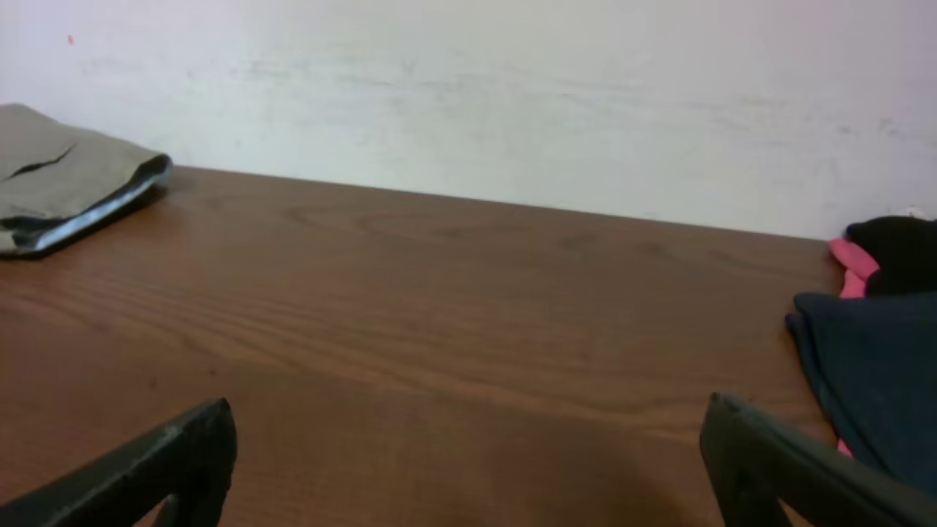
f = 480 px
Relative to the gripper, the black garment @ <867, 337> is on the right.
The approach depth from the fingertips to the black garment @ <867, 337> is about 9.7 inches.
